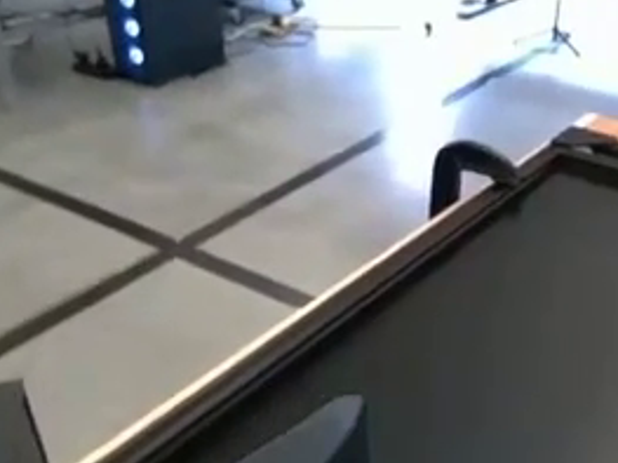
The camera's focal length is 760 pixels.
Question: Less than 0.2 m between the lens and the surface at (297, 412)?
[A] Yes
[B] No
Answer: [B] No

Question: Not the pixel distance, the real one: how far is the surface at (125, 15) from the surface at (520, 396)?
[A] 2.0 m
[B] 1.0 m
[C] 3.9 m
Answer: [C] 3.9 m

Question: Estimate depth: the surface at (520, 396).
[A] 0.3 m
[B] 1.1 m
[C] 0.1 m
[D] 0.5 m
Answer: [D] 0.5 m

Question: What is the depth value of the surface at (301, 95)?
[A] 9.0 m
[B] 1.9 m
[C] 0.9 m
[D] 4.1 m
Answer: [D] 4.1 m

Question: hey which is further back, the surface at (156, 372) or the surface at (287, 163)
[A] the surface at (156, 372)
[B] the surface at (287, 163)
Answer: [B] the surface at (287, 163)

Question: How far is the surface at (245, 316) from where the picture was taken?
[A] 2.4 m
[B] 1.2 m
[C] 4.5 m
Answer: [A] 2.4 m

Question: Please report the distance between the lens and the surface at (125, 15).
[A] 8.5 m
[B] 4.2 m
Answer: [B] 4.2 m

